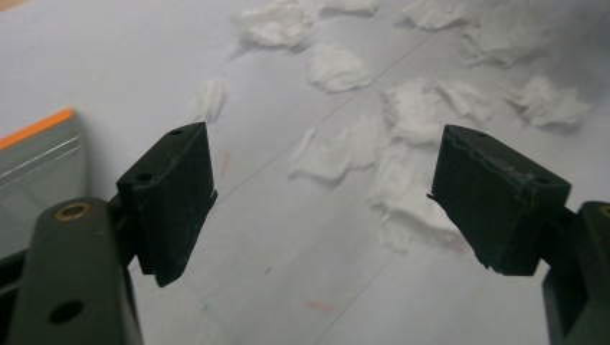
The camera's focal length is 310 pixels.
### Which one's further back, the spot at 586,85 or the spot at 482,134?
The spot at 586,85, by depth.

### So how far away from us is the spot at 256,249 in this picture?
Looks like 16.9 cm.

### Is the spot at 311,101 at less than 40 cm from the camera?
yes

### Based on this photo, what's the distance between the spot at 322,56 and the spot at 311,101?
Around 4.6 cm, point to point.

### How far does the spot at 256,249 sit from the spot at 482,134?
It's about 12.1 cm.

